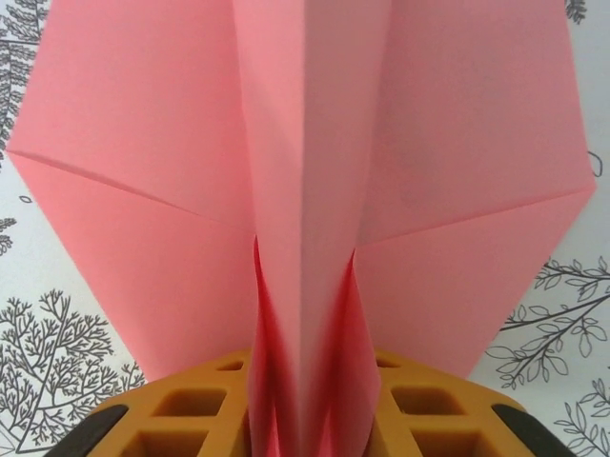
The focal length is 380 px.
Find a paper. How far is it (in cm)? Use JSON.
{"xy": [396, 135], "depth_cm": 8.7}
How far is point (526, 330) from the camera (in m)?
0.090
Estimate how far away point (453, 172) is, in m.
0.086
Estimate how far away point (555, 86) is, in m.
0.085
